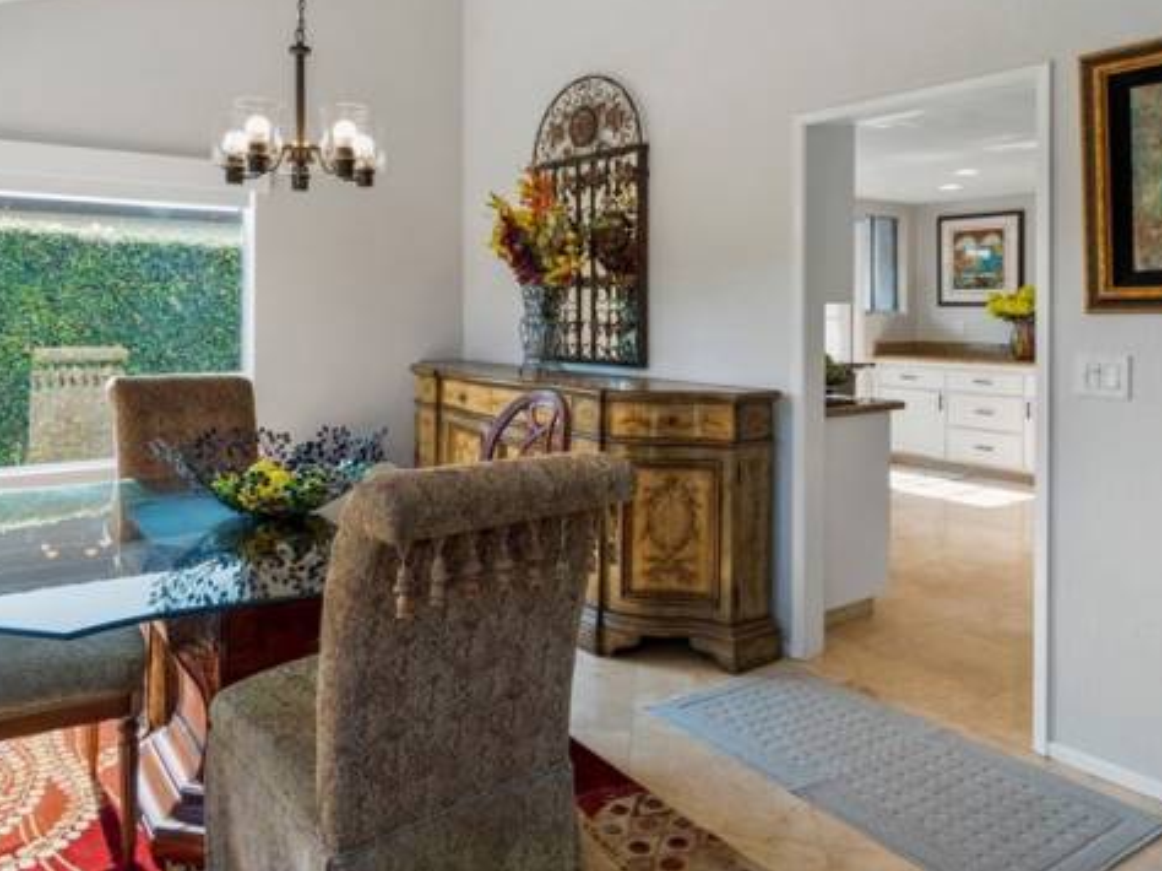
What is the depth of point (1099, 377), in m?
2.617
